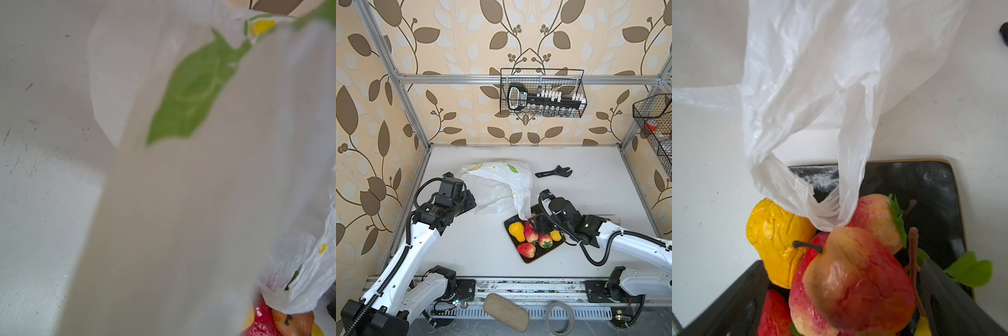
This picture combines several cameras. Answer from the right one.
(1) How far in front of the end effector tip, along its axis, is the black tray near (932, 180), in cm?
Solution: Something like 9.6 cm.
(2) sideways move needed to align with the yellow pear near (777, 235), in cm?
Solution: Looks like 5.3 cm left.
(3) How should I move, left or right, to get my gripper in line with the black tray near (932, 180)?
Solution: My answer: right.
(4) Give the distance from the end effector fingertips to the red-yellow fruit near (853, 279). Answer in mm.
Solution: I'd put it at 17 mm.
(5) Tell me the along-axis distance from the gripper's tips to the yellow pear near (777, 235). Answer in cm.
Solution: That'd be 5.4 cm.
